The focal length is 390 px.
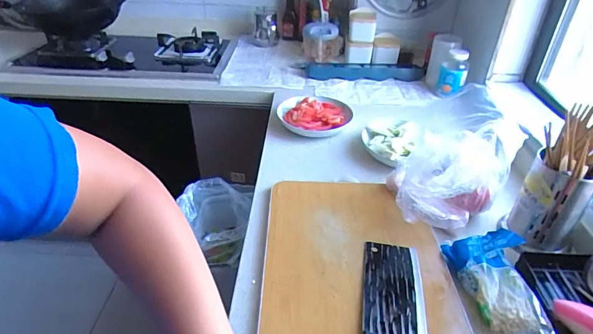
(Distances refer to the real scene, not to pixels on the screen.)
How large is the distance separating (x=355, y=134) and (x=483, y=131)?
0.34 meters

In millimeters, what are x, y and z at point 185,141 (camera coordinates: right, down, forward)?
(-390, -91, 1385)

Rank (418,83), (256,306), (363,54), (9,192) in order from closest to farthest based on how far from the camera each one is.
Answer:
1. (9,192)
2. (256,306)
3. (418,83)
4. (363,54)

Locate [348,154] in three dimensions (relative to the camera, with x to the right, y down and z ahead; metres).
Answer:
(0.126, -0.031, 0.943)

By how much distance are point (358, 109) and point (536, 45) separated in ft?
1.66

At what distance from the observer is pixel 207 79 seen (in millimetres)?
1255

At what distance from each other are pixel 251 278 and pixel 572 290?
1.694 ft

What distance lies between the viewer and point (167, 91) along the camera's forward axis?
1229 mm

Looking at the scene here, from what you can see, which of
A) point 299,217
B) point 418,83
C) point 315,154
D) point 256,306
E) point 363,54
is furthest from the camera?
point 363,54

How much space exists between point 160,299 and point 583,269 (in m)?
0.66

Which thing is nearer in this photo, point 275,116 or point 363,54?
point 275,116

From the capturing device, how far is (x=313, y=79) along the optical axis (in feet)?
4.14

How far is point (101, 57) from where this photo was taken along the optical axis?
1335 millimetres

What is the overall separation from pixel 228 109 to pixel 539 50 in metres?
0.91

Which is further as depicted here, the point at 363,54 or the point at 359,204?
the point at 363,54

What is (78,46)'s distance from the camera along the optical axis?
138.8 centimetres

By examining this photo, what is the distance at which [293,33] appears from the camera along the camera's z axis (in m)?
1.56

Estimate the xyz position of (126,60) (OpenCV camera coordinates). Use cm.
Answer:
(-56.6, -35.5, 131.0)

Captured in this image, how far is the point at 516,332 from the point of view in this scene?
533 mm

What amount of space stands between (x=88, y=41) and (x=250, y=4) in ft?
2.05

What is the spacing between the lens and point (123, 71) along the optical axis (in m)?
1.30

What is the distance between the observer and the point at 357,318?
54.4 centimetres

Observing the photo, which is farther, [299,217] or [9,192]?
[299,217]
